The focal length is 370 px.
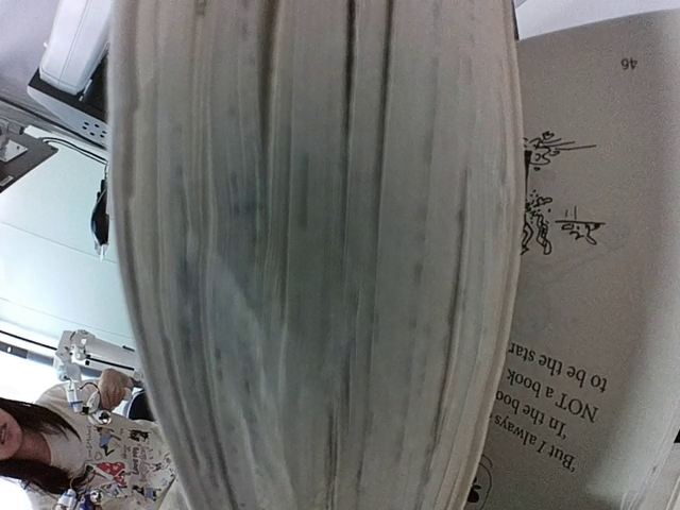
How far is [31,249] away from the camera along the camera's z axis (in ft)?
4.416

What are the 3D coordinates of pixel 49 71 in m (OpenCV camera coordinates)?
(-0.273, -0.177, 0.248)

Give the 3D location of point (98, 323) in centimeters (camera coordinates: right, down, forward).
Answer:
(-127.6, 36.9, 169.6)

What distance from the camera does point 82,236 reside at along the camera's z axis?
142.1cm

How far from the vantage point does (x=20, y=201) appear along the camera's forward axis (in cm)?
120.4

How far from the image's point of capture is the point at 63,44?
0.212 m

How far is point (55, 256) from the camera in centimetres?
141.9

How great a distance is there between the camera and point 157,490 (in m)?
0.776

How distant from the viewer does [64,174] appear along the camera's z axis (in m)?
1.241

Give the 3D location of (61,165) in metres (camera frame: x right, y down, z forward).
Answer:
(-1.139, -0.380, 1.215)

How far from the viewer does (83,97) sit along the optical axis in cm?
30.1

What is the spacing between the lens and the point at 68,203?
1.314m
